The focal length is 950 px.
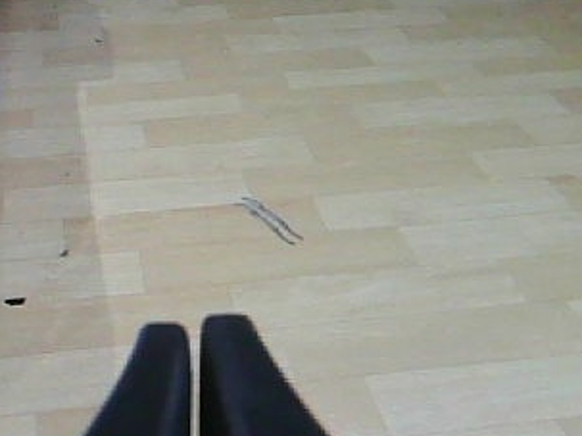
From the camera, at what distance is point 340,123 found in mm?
2153

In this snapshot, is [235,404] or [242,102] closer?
[235,404]

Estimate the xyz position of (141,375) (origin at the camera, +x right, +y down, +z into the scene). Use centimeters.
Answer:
(-1.8, 1.9, 11.2)

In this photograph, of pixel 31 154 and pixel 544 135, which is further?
pixel 544 135

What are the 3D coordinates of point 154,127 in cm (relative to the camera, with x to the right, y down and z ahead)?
(-30.1, -19.9, 209.1)

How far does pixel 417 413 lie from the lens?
4.659 ft

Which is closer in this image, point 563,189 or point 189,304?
point 189,304

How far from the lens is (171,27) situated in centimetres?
257.2

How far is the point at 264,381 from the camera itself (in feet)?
0.363

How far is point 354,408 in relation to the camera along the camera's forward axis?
1422 mm

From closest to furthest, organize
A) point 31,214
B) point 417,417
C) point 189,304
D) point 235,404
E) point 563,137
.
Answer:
point 235,404
point 417,417
point 189,304
point 31,214
point 563,137

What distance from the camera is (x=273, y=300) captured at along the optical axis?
1613 mm

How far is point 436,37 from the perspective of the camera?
2.594 metres

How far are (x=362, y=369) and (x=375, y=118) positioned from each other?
83.3 cm

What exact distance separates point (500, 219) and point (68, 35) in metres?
1.279

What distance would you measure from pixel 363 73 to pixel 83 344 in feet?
3.844

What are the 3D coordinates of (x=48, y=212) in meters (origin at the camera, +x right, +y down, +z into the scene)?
(-0.461, -0.009, 1.788)

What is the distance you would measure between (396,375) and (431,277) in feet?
0.860

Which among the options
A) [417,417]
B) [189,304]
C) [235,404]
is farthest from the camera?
[189,304]

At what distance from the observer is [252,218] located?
1813 millimetres

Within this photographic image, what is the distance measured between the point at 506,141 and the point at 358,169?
36.0cm

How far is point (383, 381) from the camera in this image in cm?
146.9

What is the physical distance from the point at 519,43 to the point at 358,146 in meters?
0.752
